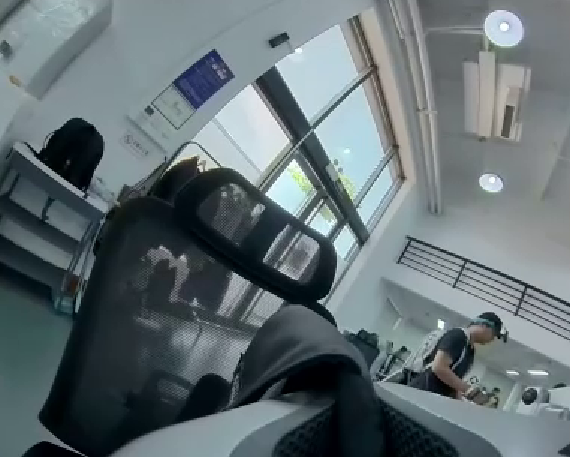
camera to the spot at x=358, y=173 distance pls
4.05 m
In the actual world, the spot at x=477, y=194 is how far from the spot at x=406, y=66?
3.64 m
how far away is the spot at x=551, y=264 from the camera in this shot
2.74 m
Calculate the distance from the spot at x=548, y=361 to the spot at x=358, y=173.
5.80 m
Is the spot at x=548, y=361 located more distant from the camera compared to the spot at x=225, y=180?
yep
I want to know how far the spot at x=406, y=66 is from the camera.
3.11 m
